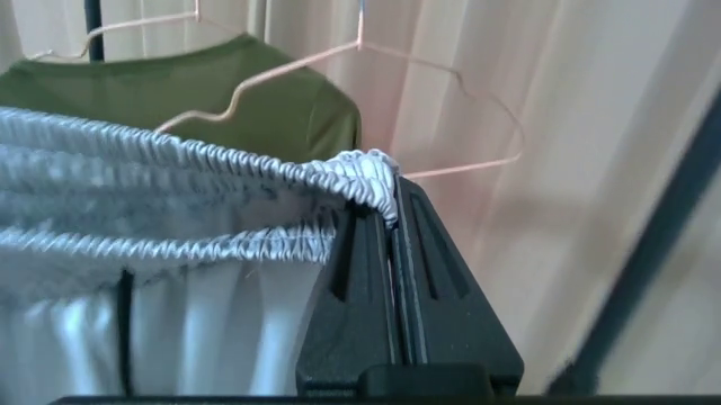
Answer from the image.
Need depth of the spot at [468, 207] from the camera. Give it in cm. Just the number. 59.0
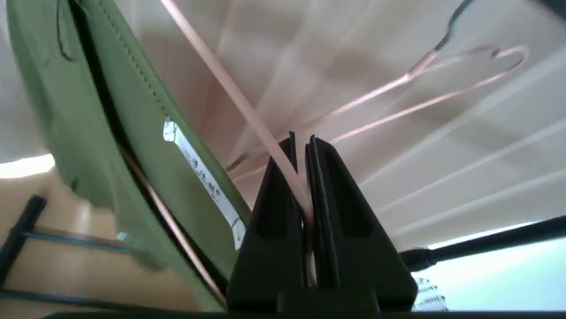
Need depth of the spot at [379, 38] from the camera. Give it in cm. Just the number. 43.3
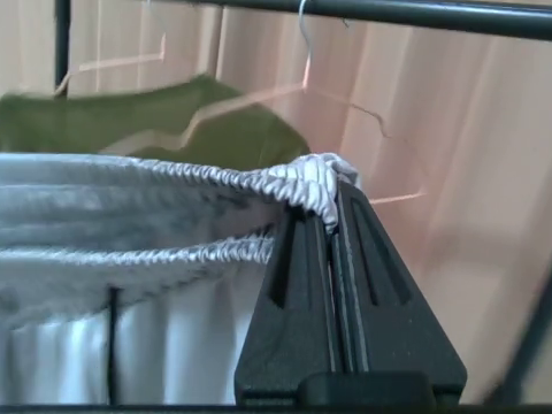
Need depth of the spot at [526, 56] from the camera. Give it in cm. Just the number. 46.6
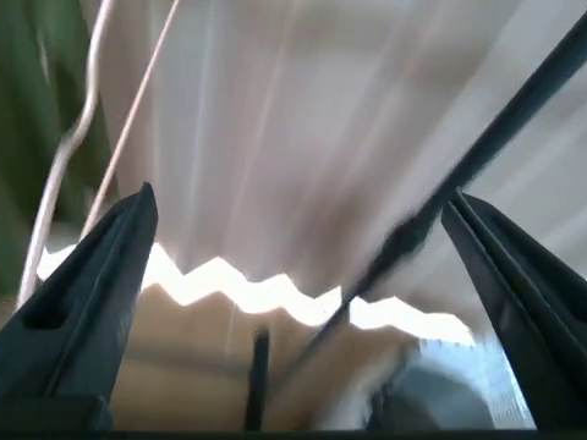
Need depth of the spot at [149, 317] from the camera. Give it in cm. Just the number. 102.0
